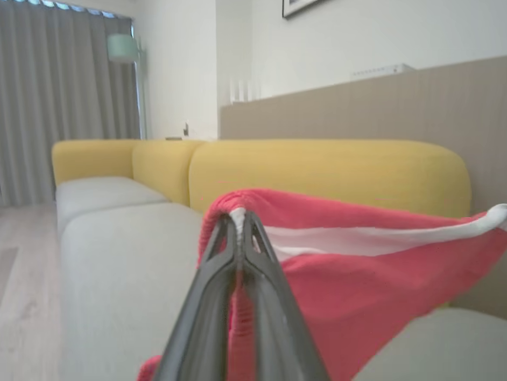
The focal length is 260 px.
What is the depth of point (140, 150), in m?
2.101
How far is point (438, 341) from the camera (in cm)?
41.9
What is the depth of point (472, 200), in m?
0.677
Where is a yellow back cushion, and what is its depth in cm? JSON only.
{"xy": [401, 175], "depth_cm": 55.4}
